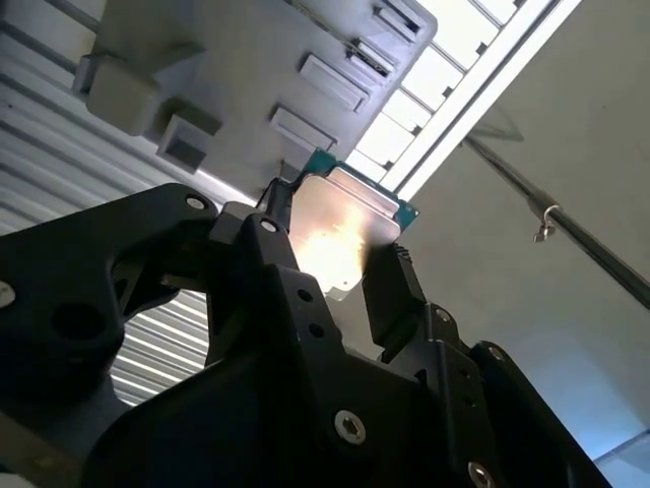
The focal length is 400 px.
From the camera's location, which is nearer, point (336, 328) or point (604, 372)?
point (336, 328)

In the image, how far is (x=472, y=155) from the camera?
1.206m

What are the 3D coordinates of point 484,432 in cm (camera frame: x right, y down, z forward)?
(3.1, 3.6, 7.6)

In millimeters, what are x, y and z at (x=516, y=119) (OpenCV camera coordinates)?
(556, -359, 1154)

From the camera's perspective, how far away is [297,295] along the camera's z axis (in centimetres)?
8.4

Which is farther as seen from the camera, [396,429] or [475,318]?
[475,318]

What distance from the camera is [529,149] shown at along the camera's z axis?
1.203 meters

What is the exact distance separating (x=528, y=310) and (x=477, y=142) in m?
1.087

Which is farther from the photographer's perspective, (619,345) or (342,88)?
(619,345)

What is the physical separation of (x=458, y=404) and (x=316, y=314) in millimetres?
33

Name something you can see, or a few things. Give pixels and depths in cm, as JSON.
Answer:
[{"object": "cpu", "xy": [344, 227], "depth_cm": 14.6}]

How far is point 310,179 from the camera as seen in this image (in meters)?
0.136

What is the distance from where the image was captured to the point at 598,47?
1.062 metres

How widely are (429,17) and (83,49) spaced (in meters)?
0.268

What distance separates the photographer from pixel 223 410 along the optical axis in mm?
65

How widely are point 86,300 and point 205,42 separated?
29.9 centimetres

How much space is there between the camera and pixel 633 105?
114.6 centimetres

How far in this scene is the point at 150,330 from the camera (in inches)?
18.68
